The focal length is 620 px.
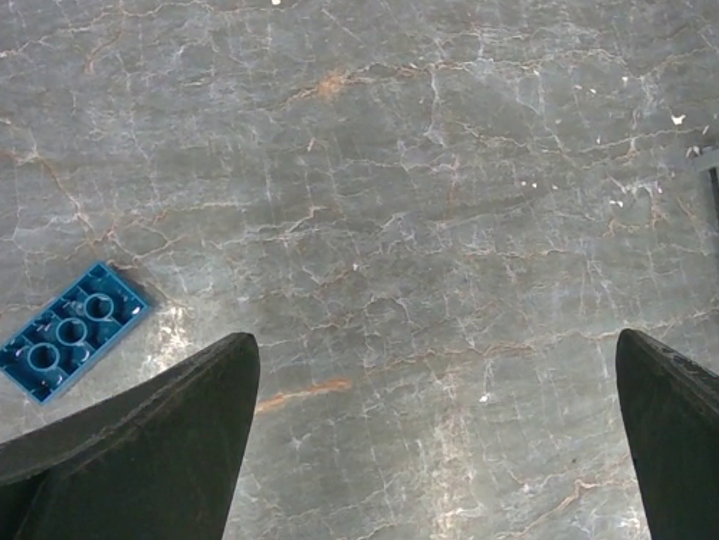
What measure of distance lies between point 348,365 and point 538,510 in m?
0.14

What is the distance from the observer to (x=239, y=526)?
33.2 centimetres

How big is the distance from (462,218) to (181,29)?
18.5cm

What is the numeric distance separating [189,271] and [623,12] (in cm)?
31.9

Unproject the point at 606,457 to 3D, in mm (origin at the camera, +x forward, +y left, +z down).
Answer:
(364, -151, 115)

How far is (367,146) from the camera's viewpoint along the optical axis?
1.177ft

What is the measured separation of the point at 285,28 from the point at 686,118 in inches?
10.46

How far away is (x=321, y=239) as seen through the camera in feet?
1.15

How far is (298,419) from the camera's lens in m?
0.34

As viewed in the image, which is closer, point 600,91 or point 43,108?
point 43,108

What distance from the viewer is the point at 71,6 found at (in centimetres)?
34.2

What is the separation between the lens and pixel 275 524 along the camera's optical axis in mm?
334

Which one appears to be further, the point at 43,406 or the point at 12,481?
the point at 43,406

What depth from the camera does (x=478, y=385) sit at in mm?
356

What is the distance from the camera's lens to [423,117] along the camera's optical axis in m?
0.36

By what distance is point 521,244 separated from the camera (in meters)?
0.37

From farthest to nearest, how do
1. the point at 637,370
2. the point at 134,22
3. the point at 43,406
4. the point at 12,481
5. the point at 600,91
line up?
the point at 600,91 → the point at 134,22 → the point at 43,406 → the point at 637,370 → the point at 12,481

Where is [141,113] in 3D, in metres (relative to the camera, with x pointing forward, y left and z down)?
(0.342, 0.113, -0.082)

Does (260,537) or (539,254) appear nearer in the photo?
(260,537)

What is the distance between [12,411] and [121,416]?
0.26 metres

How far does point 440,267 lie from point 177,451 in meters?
0.26

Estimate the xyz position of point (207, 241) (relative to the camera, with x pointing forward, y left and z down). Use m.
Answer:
(0.342, 0.079, -0.015)

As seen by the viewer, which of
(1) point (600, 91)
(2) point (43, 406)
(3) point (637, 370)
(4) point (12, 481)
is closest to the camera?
(4) point (12, 481)
